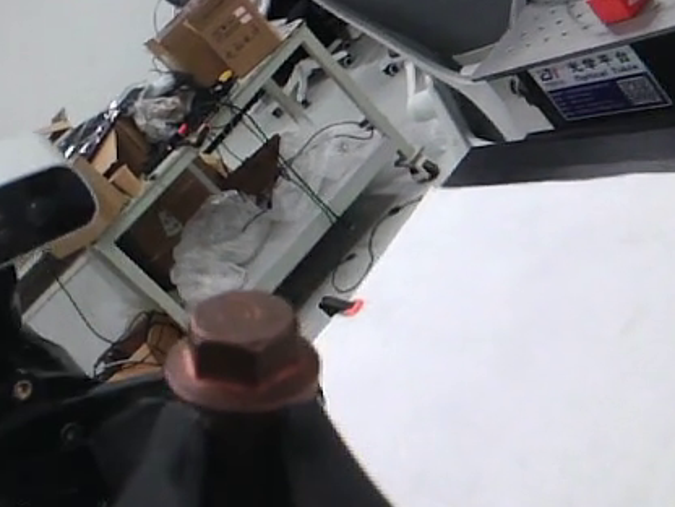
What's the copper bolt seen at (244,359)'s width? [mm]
19 millimetres
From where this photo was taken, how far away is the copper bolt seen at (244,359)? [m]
0.10 metres
